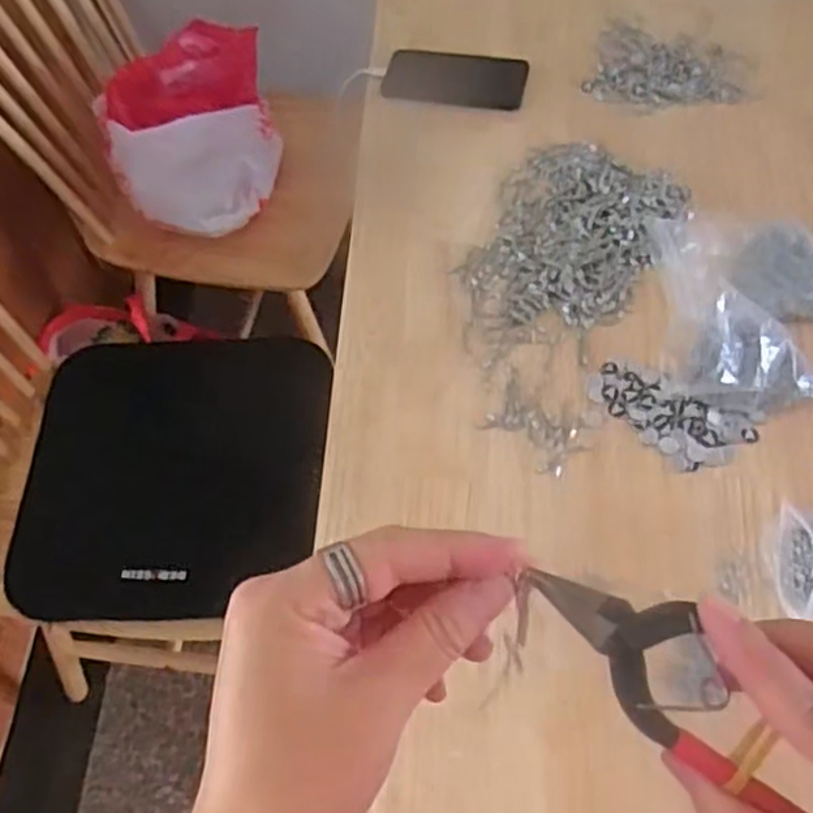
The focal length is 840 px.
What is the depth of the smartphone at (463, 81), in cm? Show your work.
Opposite edges: (385, 71), (525, 85)
Actual size across the view ≈ 15.2 cm
Apparent size = √((525 − 385)² + (85 − 71)²) = 141 px
Distance = focal length × actual size / apparent size = 840 × 15.2 / 141 = 90.6 cm
